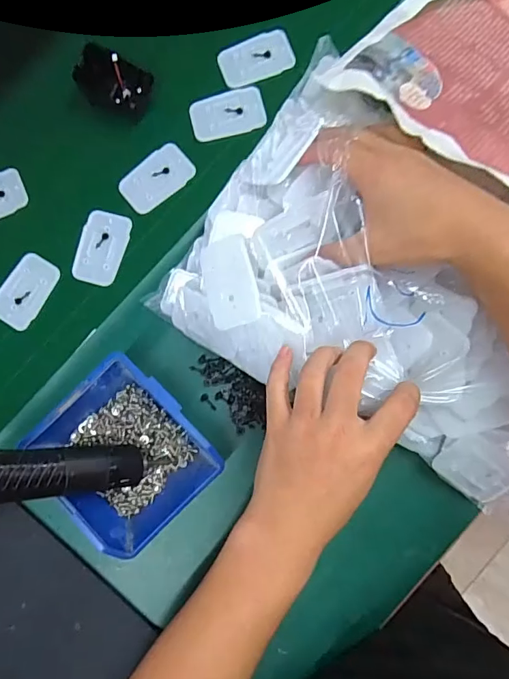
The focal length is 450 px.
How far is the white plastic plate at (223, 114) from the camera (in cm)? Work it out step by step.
Edge pixels: (191, 123), (264, 105)
True size ≈ 7.3 cm
Apparent size = sqrt((264 - 191)^2 + (123 - 105)^2) = 75 px
Depth = focal length * true size / apparent size = 450 * 7.3 / 75 = 43.8 cm
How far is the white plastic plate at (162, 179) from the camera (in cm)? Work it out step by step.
Edge pixels: (128, 203), (185, 155)
True size ≈ 7.2 cm
Apparent size = sqrt((185 - 128)^2 + (203 - 155)^2) = 75 px
Depth = focal length * true size / apparent size = 450 * 7.2 / 75 = 43.2 cm
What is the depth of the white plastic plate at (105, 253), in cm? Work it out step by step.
Edge pixels: (112, 213), (91, 284)
True size ≈ 7.1 cm
Apparent size = sqrt((112 - 91)^2 + (284 - 213)^2) = 74 px
Depth = focal length * true size / apparent size = 450 * 7.1 / 74 = 43.2 cm
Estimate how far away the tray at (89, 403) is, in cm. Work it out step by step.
Edge pixels: (63, 401), (174, 517)
True size ≈ 13.2 cm
Apparent size = sqrt((174 - 63)^2 + (517 - 401)^2) = 161 px
Depth = focal length * true size / apparent size = 450 * 13.2 / 161 = 36.9 cm
